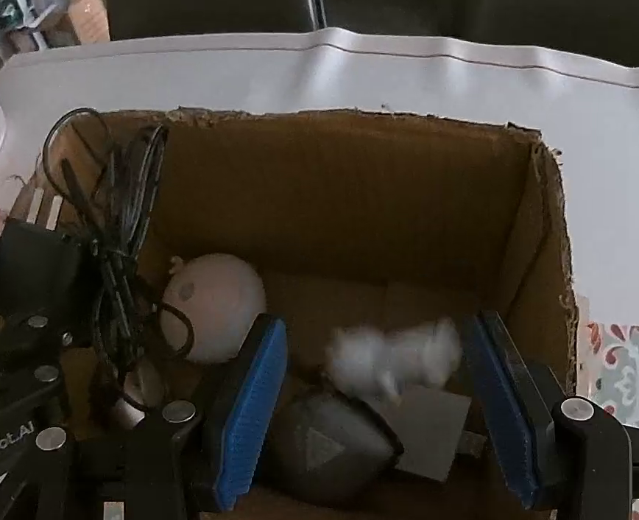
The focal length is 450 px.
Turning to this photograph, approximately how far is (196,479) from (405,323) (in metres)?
0.211

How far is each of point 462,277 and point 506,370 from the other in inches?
6.91

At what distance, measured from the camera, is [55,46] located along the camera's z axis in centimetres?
149.2

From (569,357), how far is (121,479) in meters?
0.113

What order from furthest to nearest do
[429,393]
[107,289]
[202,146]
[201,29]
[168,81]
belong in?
1. [201,29]
2. [168,81]
3. [429,393]
4. [202,146]
5. [107,289]

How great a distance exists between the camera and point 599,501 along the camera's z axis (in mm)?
51

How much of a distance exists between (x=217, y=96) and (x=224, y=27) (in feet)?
0.537

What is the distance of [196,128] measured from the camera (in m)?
0.192

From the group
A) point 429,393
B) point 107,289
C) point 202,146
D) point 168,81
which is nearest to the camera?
point 107,289

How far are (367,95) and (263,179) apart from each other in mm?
225

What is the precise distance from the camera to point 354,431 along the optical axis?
0.183 meters

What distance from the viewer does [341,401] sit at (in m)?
0.193

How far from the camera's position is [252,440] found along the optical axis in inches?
3.52

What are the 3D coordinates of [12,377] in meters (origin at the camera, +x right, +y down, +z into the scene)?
(-0.081, 0.033, 0.097)

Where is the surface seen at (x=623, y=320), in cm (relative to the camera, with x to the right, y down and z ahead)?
(19.9, 4.6, 25.0)

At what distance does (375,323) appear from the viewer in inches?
10.97

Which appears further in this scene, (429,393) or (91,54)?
(91,54)

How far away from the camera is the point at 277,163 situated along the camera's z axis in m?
0.202

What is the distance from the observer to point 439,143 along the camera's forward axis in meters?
0.166

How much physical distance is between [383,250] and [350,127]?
0.307 feet

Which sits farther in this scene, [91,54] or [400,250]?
[91,54]

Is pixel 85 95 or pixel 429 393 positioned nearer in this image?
pixel 429 393

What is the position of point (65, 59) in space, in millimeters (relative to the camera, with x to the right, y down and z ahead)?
(-405, -291, 573)
